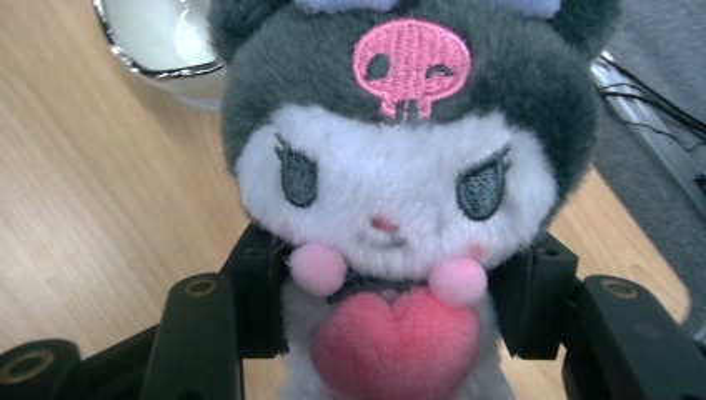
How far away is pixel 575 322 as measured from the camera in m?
0.069

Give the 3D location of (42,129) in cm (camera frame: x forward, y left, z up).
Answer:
(29.7, 25.6, 5.8)

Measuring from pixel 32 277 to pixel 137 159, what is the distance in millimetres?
122

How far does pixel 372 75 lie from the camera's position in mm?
64

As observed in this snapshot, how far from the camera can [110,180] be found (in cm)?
29.9

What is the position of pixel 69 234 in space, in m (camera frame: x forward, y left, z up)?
(0.291, 0.230, -0.028)

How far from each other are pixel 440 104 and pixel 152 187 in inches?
11.85

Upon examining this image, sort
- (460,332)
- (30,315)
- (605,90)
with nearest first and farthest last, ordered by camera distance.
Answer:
(460,332)
(30,315)
(605,90)

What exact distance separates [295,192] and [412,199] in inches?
0.89

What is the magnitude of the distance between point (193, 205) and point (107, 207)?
6.9 centimetres

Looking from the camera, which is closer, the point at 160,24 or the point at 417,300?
the point at 417,300

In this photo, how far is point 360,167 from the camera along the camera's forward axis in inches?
2.61

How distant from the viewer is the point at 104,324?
287 mm

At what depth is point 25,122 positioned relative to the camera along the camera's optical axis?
0.972ft

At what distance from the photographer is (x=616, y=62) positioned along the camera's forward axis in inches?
39.67

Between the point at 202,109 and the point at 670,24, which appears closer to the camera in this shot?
the point at 202,109

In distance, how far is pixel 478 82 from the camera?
6.3cm

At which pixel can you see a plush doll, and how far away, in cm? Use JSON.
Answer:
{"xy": [392, 167], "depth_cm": 6.6}
